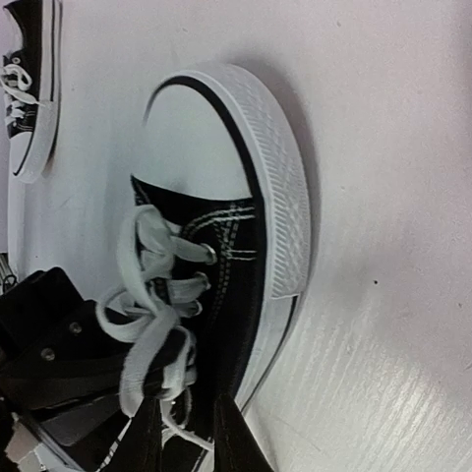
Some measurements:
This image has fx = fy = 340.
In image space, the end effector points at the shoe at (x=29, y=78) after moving up.
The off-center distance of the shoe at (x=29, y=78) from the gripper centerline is 0.19 m to the left.
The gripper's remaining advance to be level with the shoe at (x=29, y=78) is 0.32 m.
